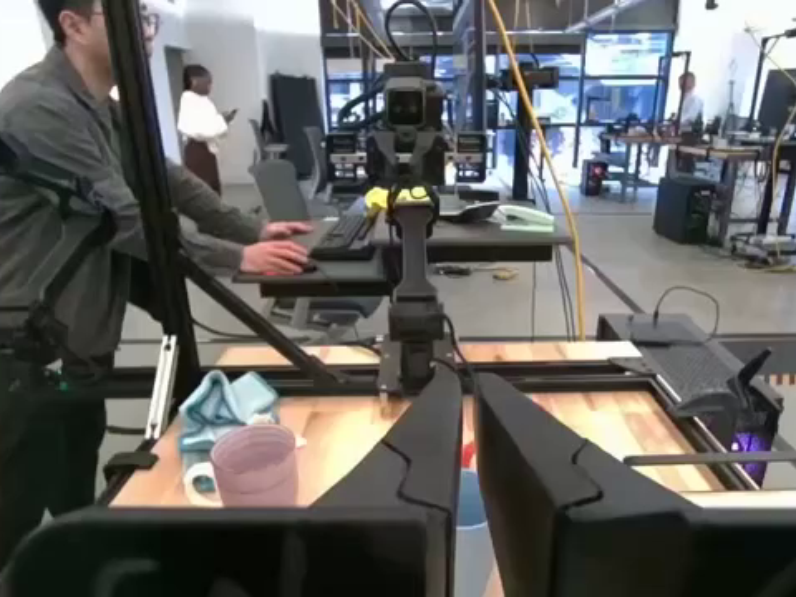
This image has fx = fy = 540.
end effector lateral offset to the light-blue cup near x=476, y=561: Right: 36 millimeters
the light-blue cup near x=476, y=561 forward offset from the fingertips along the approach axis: 261 millimeters
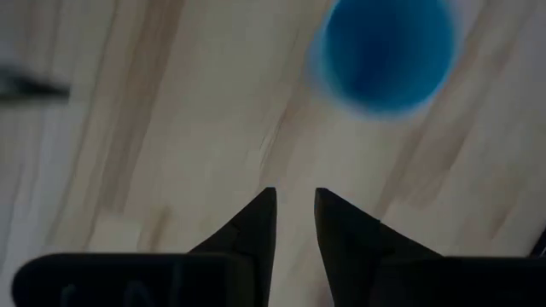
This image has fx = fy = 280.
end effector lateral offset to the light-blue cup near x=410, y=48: Right: 83 millimeters
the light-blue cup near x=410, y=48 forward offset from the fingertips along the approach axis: 107 millimeters
